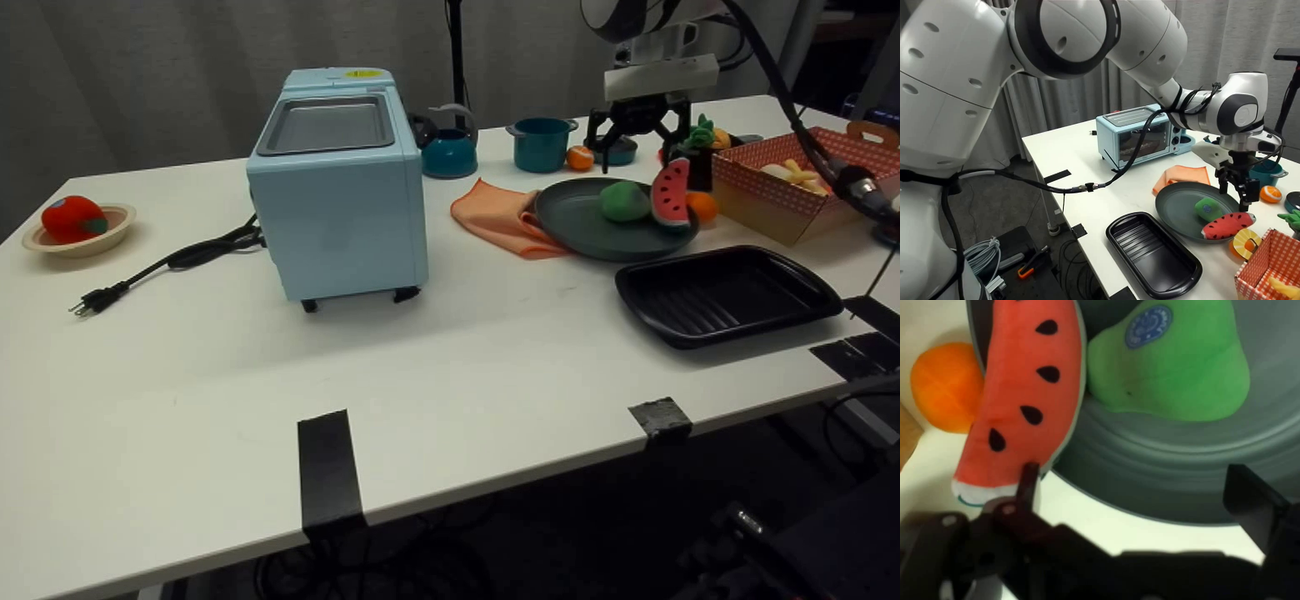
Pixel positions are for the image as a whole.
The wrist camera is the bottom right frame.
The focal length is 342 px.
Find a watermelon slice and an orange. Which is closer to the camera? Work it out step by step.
Watermelon slice: pixel (1029, 381), depth ≈ 15.9 cm
Orange: pixel (950, 387), depth ≈ 19.4 cm
Depths: 15.9 < 19.4
Closer to the camera: watermelon slice
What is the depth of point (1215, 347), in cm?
14.2
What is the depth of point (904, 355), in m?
0.23
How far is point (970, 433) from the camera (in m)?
0.16
